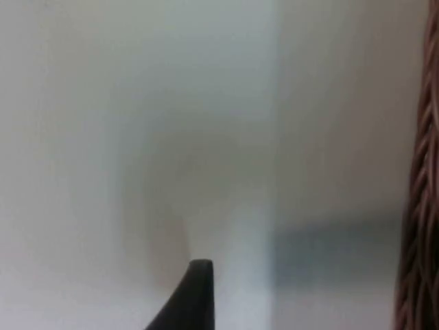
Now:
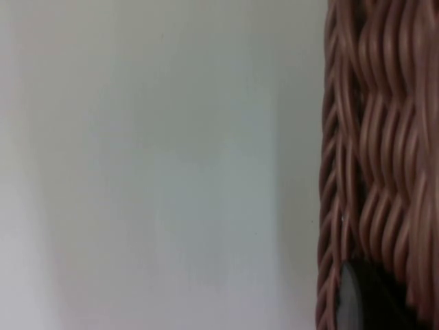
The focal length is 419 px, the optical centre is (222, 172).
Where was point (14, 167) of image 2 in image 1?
out of view
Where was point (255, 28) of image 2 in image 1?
out of view
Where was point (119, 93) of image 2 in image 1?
out of view
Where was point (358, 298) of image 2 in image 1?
on the gripper
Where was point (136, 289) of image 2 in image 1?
out of view
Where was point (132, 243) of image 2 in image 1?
out of view
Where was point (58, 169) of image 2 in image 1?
out of view
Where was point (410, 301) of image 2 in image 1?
on the gripper
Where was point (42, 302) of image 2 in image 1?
out of view
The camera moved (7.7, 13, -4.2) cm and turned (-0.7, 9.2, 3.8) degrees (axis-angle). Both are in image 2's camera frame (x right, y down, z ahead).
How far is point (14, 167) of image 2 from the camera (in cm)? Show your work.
Same point in image 1: out of view, so can't triangulate
Depth by eye ≈ 19.1 cm
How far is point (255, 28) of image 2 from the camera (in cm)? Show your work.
Same point in image 1: out of view, so can't triangulate
Depth by eye ≈ 22.5 cm
